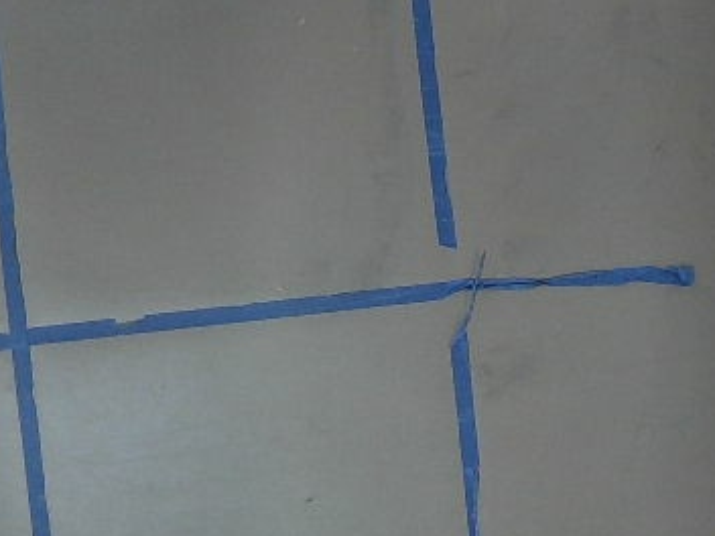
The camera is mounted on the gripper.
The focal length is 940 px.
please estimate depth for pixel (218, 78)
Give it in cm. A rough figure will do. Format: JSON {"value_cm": 54}
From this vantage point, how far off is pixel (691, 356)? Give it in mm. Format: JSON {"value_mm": 528}
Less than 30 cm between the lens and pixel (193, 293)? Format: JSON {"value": false}
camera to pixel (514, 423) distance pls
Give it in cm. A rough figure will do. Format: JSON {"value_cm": 53}
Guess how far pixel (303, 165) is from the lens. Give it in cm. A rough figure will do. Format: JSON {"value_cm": 54}
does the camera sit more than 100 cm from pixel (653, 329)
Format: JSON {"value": false}
